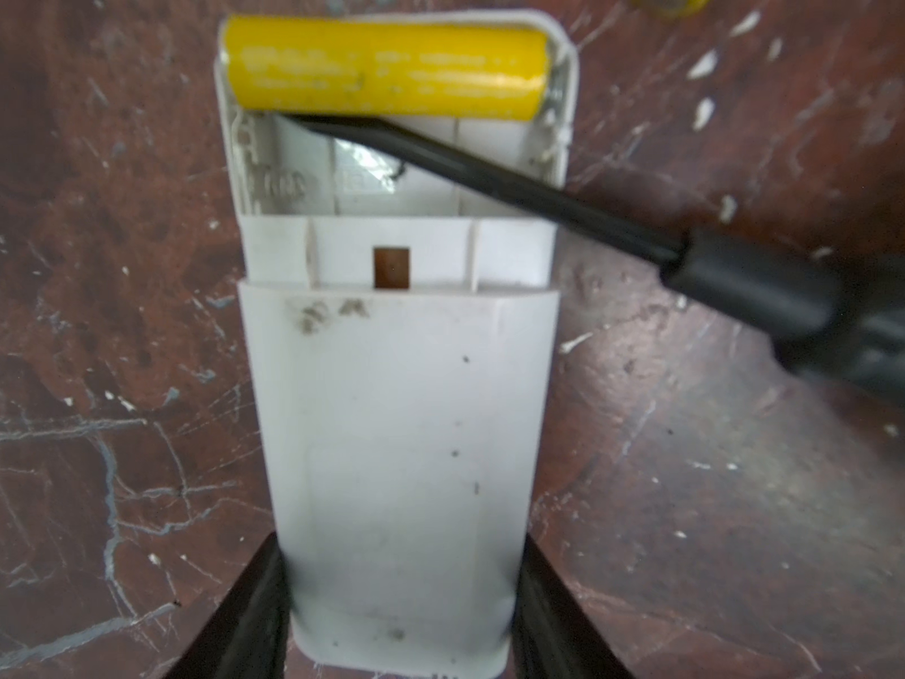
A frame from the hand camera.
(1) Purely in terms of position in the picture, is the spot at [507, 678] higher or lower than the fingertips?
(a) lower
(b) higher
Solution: a
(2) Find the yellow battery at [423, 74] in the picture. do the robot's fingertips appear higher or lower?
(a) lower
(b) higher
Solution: a
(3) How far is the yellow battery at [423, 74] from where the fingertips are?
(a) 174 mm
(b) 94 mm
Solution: b
